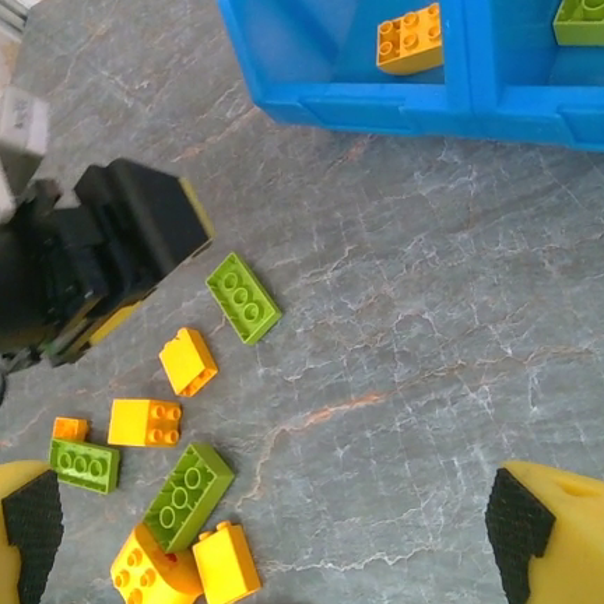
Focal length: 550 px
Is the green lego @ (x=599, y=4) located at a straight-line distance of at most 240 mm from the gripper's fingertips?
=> No.
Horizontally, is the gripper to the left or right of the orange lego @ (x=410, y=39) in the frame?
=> Left.
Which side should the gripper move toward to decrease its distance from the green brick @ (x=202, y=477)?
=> Left.
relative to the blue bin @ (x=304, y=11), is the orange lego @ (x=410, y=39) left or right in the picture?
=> Right.
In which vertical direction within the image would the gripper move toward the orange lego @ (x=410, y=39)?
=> Up.
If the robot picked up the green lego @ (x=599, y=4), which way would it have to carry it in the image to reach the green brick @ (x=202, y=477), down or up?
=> Down.
